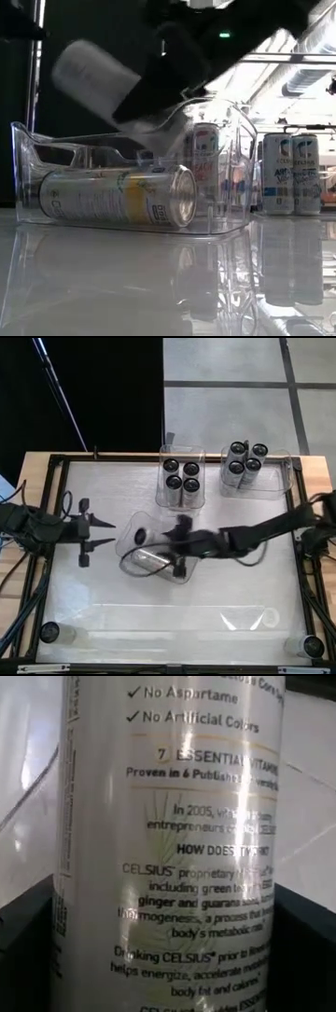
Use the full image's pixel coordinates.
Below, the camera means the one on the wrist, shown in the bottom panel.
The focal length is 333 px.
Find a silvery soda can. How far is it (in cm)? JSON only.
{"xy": [175, 827], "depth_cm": 6.3}
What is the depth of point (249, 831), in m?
0.067
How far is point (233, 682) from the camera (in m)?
0.065
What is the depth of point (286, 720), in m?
0.431
